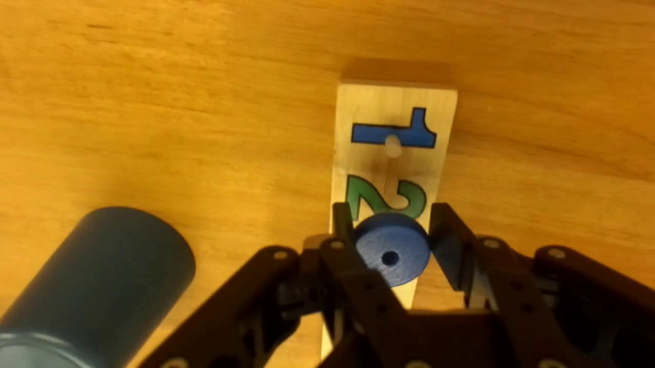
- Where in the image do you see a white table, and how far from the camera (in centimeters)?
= not found
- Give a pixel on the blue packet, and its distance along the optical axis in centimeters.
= not in frame
